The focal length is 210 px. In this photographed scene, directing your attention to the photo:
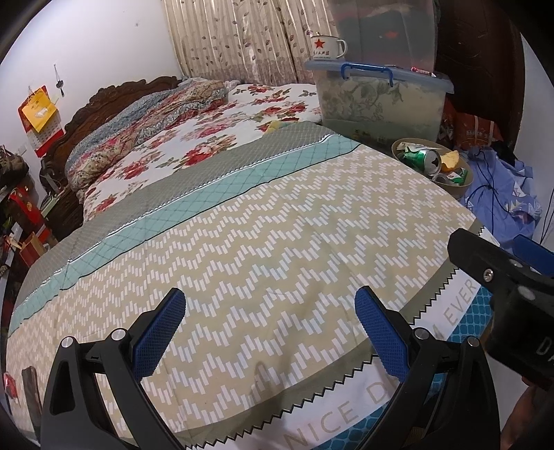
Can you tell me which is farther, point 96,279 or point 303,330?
point 96,279

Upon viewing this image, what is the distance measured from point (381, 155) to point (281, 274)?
31.2 centimetres

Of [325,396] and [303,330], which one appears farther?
[303,330]

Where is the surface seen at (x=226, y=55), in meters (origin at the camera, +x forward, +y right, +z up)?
(1.287, -0.384, 1.492)

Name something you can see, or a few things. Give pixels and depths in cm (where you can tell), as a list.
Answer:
- green can [420, 160]: 32.1 cm
- bed [242, 242]: 26.5 cm
- bin [463, 188]
- mug [327, 46]
- yellowish scrap [450, 160]
- clear storage box [377, 103]

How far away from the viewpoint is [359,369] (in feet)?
0.47

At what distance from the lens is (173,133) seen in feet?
3.50

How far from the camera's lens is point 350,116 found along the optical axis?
567 millimetres

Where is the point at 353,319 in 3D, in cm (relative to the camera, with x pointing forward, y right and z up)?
(17.5, 7.6, -8.0)

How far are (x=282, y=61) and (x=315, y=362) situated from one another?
1.63 metres

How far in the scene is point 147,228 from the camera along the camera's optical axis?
0.33 m

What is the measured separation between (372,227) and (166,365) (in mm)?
286

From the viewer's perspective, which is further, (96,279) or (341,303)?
(96,279)

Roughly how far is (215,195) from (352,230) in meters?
0.23

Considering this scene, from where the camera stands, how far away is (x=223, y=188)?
36.6cm

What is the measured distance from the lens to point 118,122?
4.351 ft

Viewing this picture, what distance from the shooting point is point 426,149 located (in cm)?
31.1

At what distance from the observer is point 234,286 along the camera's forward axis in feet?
0.73
